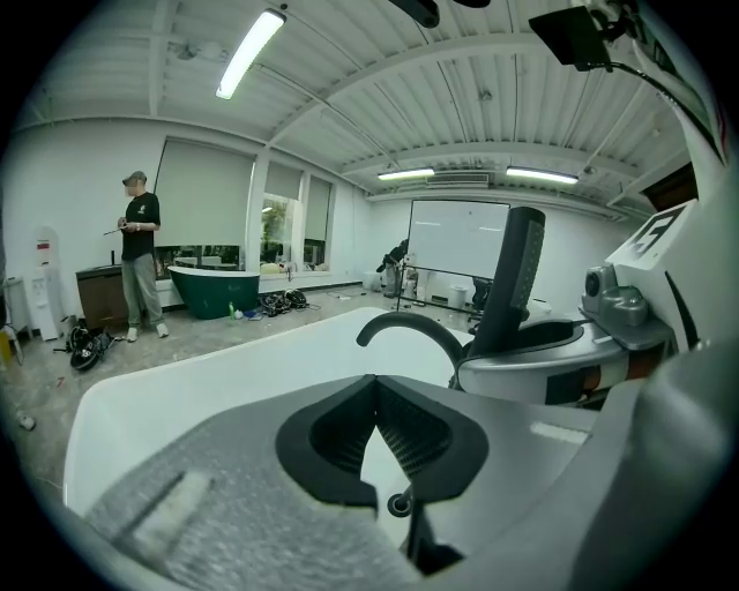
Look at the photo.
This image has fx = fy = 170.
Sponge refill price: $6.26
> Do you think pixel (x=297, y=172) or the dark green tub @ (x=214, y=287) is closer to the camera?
Going with the dark green tub @ (x=214, y=287).
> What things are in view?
In view are a gripper, bathtubs, a whiteboard, windows with blinds, ceiling lights, a cabinet and a person in a cap.
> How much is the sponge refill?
The sponge refill costs $6.26.
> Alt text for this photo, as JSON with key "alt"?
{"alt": "Fisheye view past a robot gripper into a bright workshop with bathtubs and a standing person"}
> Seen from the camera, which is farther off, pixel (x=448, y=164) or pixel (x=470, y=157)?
Pixel (x=448, y=164) is more distant.
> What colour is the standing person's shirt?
The shirt is black.
